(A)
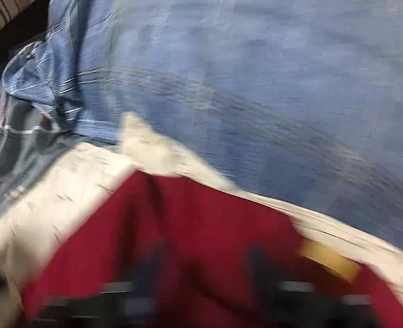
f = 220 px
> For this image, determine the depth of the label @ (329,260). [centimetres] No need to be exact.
13 centimeters
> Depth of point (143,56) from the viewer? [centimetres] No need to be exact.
21 centimeters
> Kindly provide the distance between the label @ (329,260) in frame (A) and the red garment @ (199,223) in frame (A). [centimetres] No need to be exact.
10 centimeters
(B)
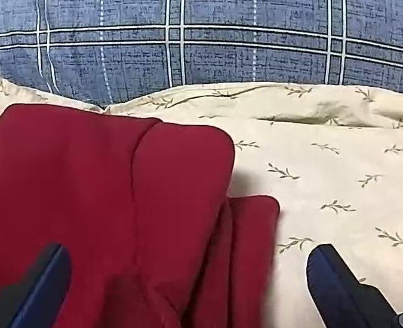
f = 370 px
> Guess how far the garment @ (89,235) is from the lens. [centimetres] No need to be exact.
17 centimeters
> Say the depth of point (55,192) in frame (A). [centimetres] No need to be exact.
18 centimeters
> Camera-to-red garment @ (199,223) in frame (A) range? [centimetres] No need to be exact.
13 centimeters
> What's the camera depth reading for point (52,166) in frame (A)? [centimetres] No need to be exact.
22 centimeters
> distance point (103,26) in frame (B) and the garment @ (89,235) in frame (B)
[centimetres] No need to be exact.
25 centimeters
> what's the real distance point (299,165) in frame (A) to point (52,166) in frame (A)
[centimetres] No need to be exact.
27 centimeters
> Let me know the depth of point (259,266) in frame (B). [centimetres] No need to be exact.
19 centimeters
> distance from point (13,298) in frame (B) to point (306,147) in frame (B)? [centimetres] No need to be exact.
27 centimeters
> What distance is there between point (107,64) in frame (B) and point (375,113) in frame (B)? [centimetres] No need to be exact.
28 centimeters
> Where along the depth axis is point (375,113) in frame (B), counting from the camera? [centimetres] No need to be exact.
33 centimeters
